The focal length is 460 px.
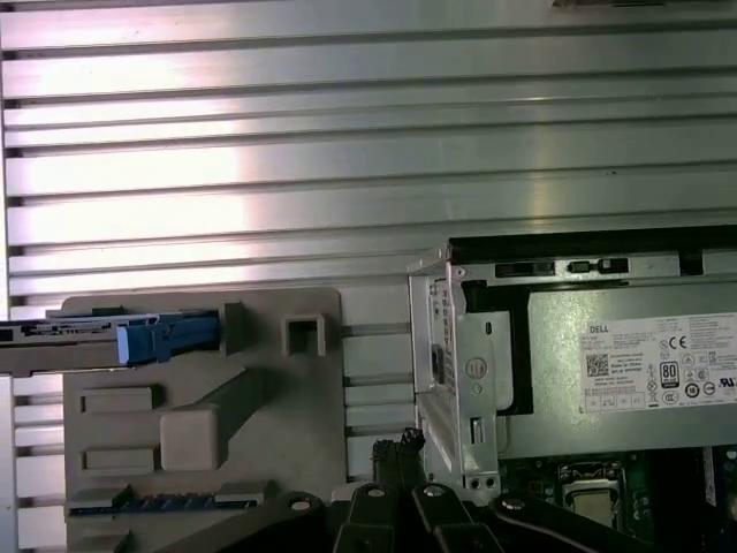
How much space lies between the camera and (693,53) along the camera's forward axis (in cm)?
37.9

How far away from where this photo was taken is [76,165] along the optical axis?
36.5cm

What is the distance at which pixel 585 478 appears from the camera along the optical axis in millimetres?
344

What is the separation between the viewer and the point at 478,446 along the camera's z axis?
0.639 feet

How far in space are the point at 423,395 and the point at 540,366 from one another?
150 millimetres

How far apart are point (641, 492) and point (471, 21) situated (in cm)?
39.9

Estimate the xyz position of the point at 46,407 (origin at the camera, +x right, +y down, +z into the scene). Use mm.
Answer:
(-257, 100, 359)

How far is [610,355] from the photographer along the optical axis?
210mm

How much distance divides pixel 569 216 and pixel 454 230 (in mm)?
97

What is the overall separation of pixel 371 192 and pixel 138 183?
0.188 meters

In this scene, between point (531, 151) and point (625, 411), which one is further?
point (531, 151)

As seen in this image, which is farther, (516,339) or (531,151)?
(531,151)

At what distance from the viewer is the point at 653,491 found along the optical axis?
1.139 feet

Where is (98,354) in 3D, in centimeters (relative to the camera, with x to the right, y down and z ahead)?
(-12.4, 3.3, 20.7)

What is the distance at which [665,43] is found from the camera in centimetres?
37.9

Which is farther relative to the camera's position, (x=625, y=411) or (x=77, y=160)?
(x=77, y=160)

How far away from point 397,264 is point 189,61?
237mm

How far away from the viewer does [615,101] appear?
377 millimetres

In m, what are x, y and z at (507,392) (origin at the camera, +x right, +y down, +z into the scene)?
(0.060, 0.048, 0.197)

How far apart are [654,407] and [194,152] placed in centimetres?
35.5

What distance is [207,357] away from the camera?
35.6 cm
